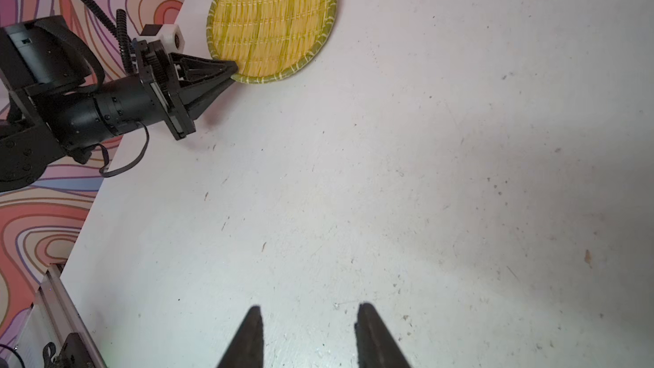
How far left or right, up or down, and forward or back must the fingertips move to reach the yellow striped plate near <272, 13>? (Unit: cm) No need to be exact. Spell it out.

left: six centimetres, then up: six centimetres, then forward: forty centimetres

